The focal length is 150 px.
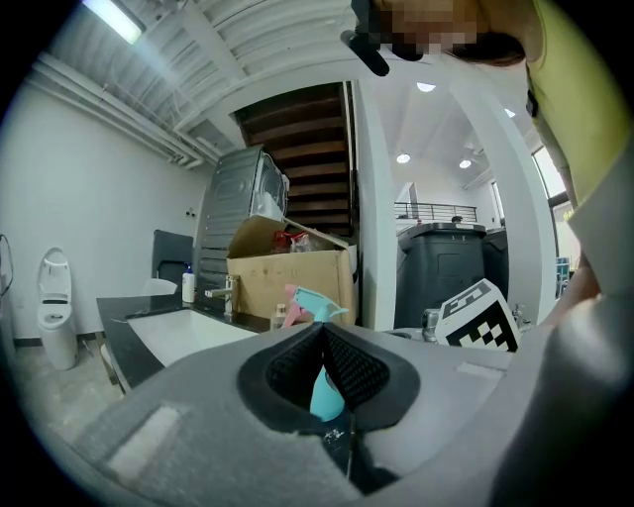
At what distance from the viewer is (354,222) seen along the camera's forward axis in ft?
7.843

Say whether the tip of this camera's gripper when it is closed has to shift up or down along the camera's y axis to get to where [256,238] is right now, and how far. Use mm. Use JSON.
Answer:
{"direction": "up", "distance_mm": 123}

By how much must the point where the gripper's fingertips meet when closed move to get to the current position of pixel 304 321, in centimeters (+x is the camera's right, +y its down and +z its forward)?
(-6.2, 20.7, 41.3)

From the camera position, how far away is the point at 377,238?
704mm

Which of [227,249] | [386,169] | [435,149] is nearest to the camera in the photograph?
[386,169]

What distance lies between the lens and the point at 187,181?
185.6 centimetres

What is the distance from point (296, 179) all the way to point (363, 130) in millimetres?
1108

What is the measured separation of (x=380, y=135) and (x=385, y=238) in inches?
25.91

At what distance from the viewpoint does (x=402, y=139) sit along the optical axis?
12.856 feet

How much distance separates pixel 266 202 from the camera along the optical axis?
108.6 cm

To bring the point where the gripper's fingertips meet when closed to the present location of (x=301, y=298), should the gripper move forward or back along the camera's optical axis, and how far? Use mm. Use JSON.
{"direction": "forward", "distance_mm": 81}

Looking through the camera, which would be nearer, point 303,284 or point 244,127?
point 303,284

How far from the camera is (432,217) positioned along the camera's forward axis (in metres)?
5.789

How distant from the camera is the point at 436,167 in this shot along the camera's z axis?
4720mm

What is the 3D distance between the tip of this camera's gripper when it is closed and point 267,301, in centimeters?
51.4

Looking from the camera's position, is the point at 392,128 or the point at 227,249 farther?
the point at 392,128

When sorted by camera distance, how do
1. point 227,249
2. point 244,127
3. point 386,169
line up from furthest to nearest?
1. point 244,127
2. point 227,249
3. point 386,169

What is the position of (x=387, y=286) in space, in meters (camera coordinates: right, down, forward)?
(0.327, 0.170, 0.666)

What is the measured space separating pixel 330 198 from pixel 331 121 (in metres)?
1.031

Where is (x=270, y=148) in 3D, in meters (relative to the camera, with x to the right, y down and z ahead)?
(-0.610, -1.310, 1.631)

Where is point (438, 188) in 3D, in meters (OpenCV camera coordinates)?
(4.984, -2.621, 5.022)

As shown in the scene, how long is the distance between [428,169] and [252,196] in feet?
23.210

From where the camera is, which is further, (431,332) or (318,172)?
(318,172)

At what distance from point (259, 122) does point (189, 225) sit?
75.01 inches

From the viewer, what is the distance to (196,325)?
1.691ft

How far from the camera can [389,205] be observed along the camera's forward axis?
2.307 feet

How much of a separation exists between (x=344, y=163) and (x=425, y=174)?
223.17 inches
